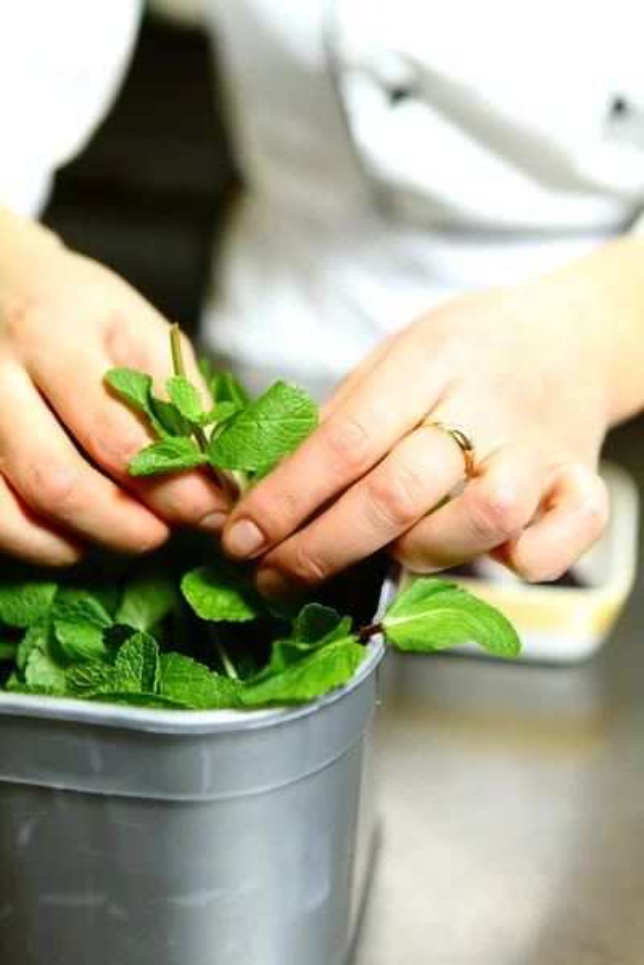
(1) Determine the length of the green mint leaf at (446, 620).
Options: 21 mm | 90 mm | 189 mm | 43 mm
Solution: 43 mm
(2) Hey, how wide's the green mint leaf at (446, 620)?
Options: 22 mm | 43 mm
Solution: 22 mm
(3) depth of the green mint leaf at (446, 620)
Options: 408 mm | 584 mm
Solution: 584 mm
